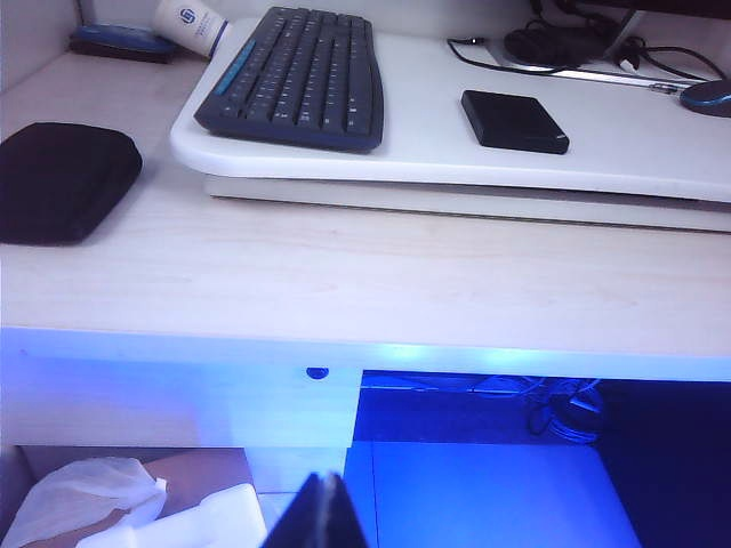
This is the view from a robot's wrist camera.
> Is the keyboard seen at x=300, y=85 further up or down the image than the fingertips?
up
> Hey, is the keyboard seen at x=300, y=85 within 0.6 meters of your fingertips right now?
yes
